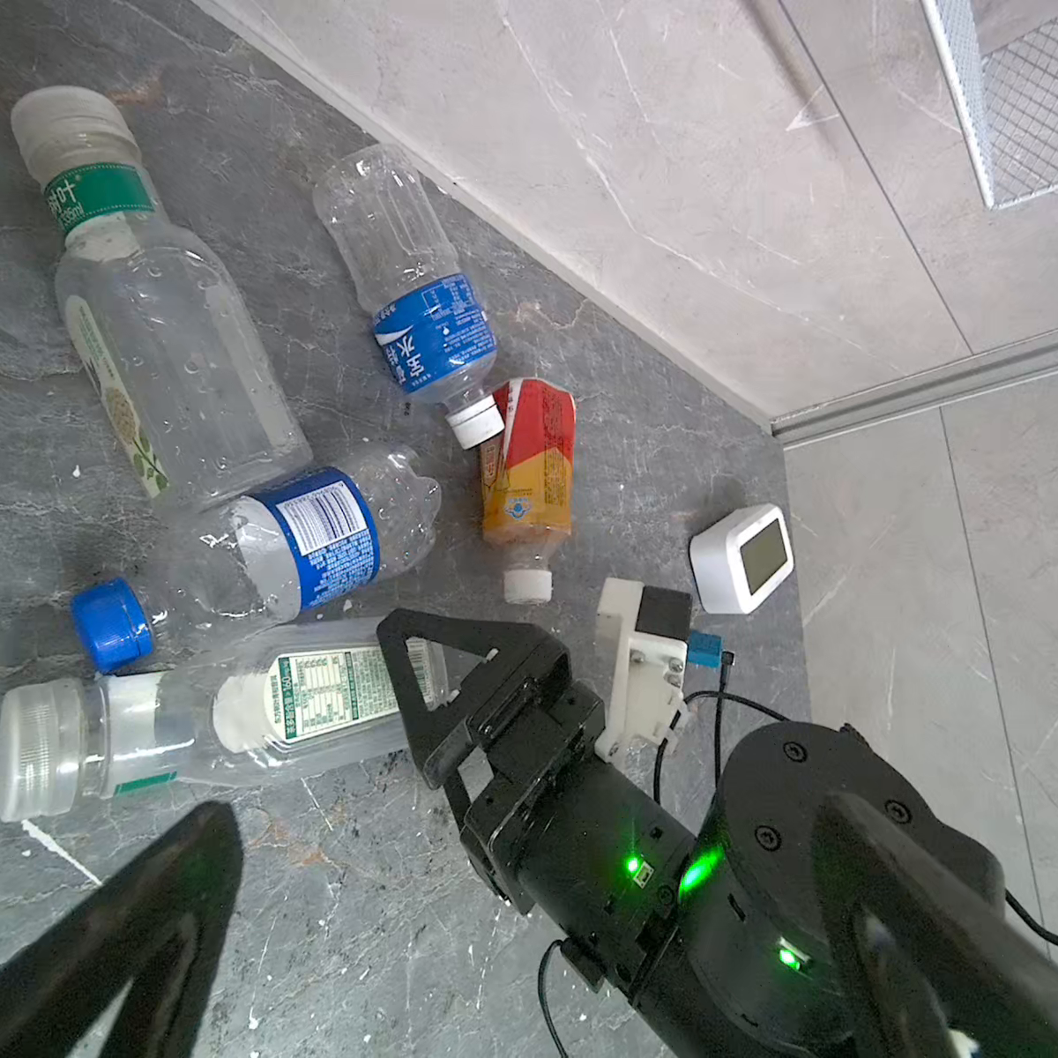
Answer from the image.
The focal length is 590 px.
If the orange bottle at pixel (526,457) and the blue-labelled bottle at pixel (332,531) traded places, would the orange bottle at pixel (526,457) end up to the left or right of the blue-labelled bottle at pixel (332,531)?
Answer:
Left.
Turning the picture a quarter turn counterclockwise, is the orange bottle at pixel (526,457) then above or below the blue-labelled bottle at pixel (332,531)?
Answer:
Above.
